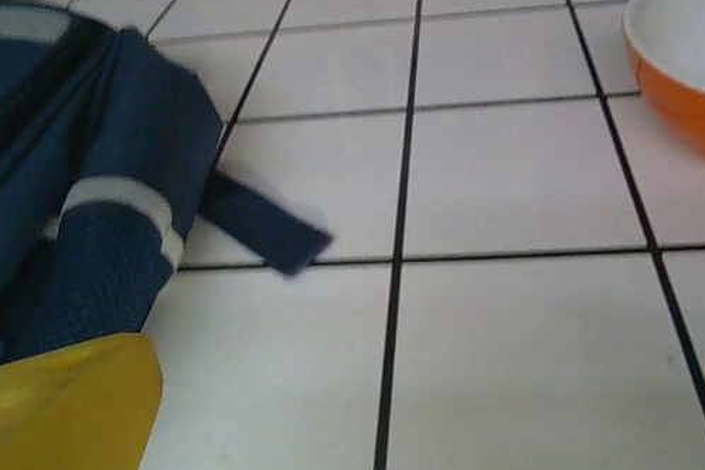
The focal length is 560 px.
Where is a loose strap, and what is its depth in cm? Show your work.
Pixel: (264, 222)
Edges: (247, 247), (274, 202)
Span in the image = √((274 − 247)² + (247 − 202)²) = 52 px
Actual span ≈ 2.3 cm
Depth = focal length × actual span / span in the image = 560 × 2.3 / 52 = 24.8 cm
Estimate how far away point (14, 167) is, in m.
0.202
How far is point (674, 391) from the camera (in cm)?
17.3
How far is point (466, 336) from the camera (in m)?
0.196
